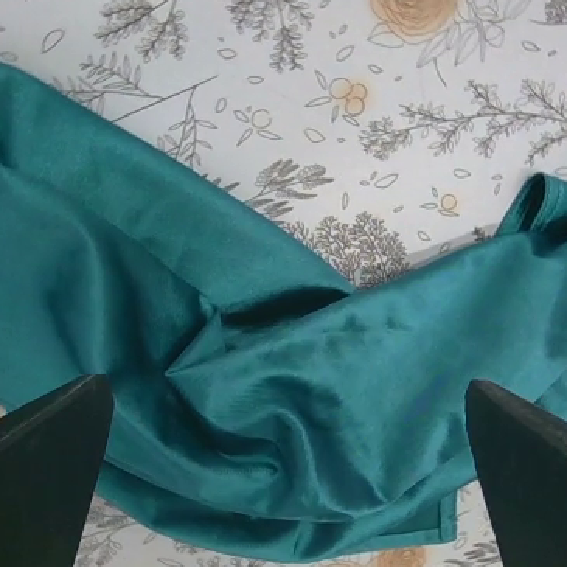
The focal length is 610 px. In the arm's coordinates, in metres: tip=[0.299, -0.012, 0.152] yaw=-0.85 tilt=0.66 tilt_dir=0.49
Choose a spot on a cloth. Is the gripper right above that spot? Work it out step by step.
Cloth: at (5, 235)
Spot straight below the gripper: (243, 295)
Gap right in the picture ≈ -0.094 m
Gap up in the picture ≈ 0.028 m
Picture right, in the arm's axes = (cos(yaw), sin(yaw)) = (cos(-0.85), sin(-0.85)) = (0.660, -0.751)
Picture up, in the arm's axes = (-sin(yaw), cos(yaw)) = (0.751, 0.660)
Move = gap right · picture right + gap up · picture up = -0.094 · (0.660, -0.751) + 0.028 · (0.751, 0.660) = (-0.041, 0.089) m
Goal = tip + move = (0.299, -0.012) + (-0.041, 0.089) = (0.258, 0.077) m
Length of the move = √((-0.041)² + 0.089²) = 0.098 m
Lined up (within 0.02 m)? 0.098 ≥ 0.02, so no
